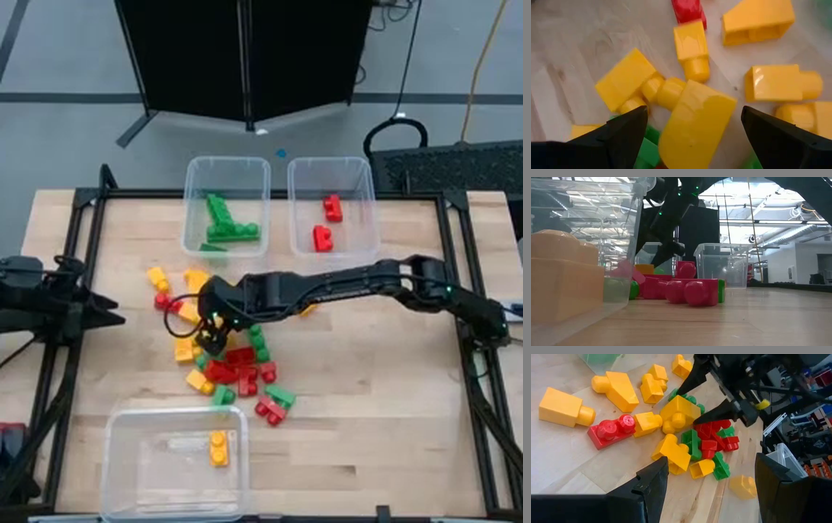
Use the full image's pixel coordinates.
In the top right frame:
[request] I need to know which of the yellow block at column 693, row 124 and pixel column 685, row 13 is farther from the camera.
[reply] pixel column 685, row 13
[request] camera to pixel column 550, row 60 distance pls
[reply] 21.9 centimeters
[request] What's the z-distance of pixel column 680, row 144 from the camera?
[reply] 10.5 centimeters
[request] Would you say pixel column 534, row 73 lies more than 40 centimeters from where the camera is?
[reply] no
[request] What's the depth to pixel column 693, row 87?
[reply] 11.0 centimeters
